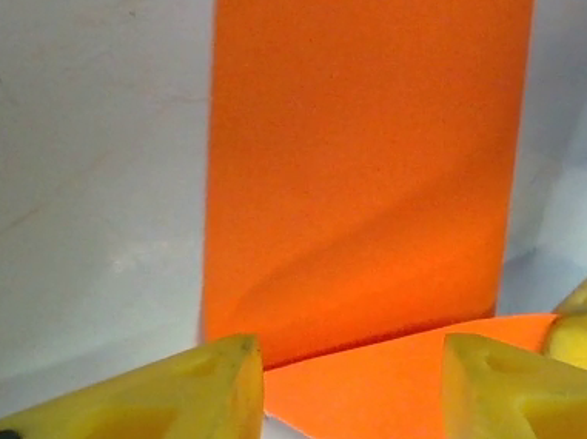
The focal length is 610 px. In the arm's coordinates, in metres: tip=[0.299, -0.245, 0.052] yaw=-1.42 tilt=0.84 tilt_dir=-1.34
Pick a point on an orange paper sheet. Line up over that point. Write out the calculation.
Orange paper sheet: at (364, 94)
Going straight down, the gripper lands at: (213, 277)
Offset right in the image ≈ 0.043 m
Offset up in the image ≈ 0.027 m
Image right, in the arm's axes = (cos(yaw), sin(yaw)) = (cos(-1.42), sin(-1.42)) = (0.150, -0.989)
Image up, in the arm's axes = (-sin(yaw), cos(yaw)) = (0.989, 0.150)
Move = offset right × image right + offset up × image up = 0.043 × (0.150, -0.989) + 0.027 × (0.989, 0.150) = (0.033, -0.038) m
New position = tip + move = (0.299, -0.245) + (0.033, -0.038) = (0.332, -0.283) m
Distance to move = √(0.033² + (-0.038)²) = 0.050 m
Lined up already (within 0.02 m)? 0.050 ≥ 0.02, so no
